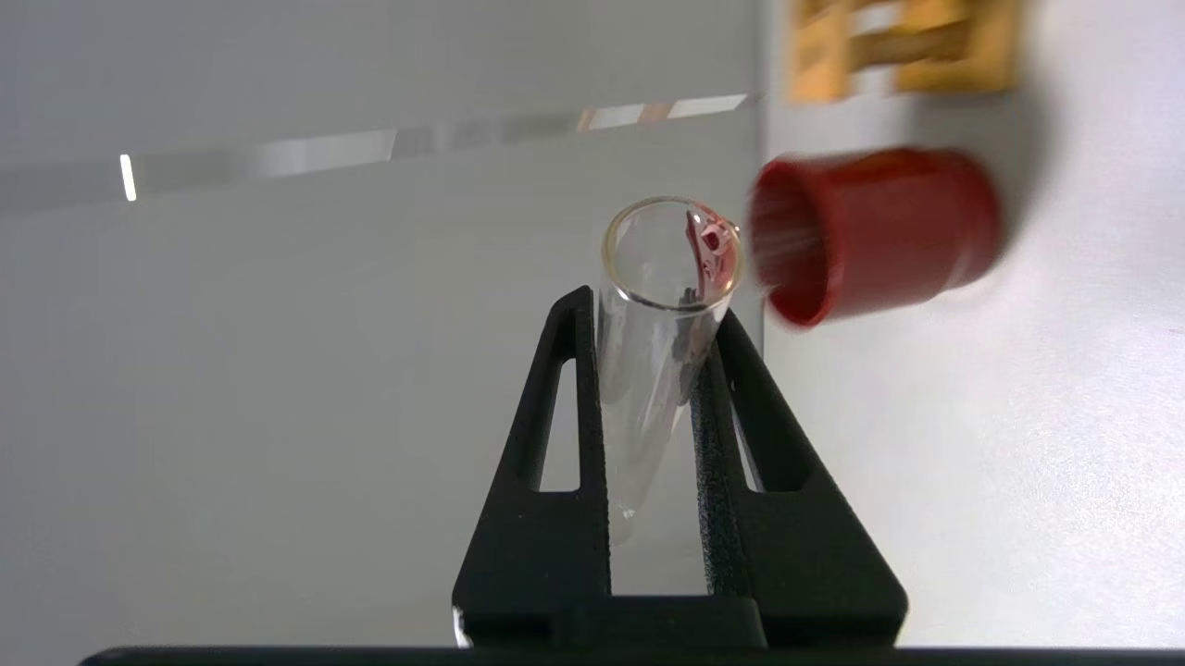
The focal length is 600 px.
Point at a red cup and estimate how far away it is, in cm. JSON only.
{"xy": [874, 225], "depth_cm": 24.9}
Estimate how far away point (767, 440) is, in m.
0.094
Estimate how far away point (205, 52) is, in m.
0.353
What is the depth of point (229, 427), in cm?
44.6
